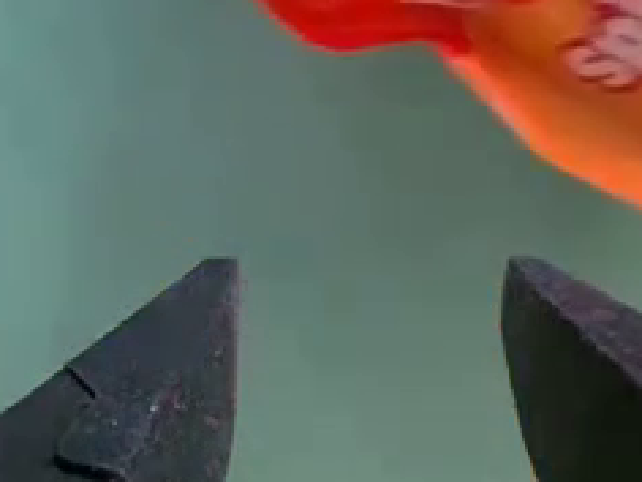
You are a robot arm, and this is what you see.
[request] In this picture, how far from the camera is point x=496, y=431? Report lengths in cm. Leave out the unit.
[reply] 16.3
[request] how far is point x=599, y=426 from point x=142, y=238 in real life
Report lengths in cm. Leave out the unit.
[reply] 10.5
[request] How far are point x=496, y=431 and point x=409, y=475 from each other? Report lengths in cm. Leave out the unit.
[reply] 1.8
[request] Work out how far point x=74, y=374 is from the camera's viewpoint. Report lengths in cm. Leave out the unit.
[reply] 7.5
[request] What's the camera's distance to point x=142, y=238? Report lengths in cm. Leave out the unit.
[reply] 16.6
